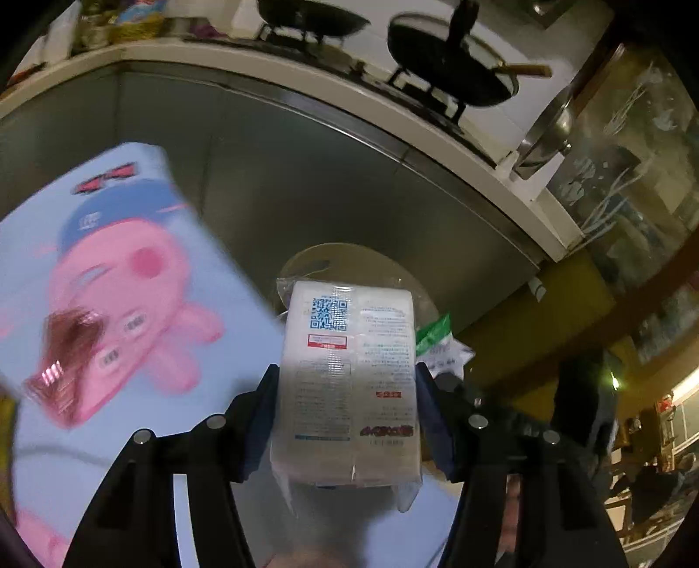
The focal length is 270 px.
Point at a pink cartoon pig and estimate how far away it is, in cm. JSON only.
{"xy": [127, 273], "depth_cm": 15.7}
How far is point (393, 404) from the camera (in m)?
0.104
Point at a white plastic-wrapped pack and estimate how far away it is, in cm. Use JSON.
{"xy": [345, 423], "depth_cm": 10.0}
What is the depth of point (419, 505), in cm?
16.4
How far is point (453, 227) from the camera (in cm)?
45.9
